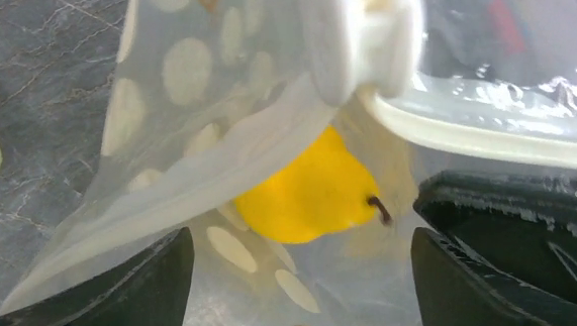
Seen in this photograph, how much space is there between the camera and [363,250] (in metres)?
0.361

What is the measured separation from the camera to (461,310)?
0.312ft

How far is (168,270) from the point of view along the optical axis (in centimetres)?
11.7

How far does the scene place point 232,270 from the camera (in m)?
0.309

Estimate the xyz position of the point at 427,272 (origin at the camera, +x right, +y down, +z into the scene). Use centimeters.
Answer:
(4.0, 3.1, 12.2)

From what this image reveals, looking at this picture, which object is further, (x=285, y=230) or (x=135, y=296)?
(x=285, y=230)

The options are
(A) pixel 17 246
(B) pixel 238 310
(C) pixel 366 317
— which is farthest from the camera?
(C) pixel 366 317

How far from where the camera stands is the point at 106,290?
9.3 centimetres

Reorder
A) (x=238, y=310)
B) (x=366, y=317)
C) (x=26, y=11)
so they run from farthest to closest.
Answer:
1. (x=366, y=317)
2. (x=238, y=310)
3. (x=26, y=11)

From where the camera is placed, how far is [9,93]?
10.26 inches

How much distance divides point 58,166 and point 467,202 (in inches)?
9.40

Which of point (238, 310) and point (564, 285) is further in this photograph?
point (238, 310)

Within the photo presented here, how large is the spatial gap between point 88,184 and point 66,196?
14 millimetres

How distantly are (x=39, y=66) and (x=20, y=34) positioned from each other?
20mm

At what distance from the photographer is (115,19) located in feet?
0.969

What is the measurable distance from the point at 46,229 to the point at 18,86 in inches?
3.37

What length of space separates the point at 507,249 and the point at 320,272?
0.231 metres

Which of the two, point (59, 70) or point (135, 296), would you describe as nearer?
point (135, 296)

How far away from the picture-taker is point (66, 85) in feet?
0.904

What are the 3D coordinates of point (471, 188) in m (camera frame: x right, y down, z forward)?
(0.052, 0.007, 0.122)

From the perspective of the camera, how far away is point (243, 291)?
1.020ft

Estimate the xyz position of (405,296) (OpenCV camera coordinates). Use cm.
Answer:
(10.5, 12.0, 38.2)

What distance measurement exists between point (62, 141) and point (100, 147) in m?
0.021
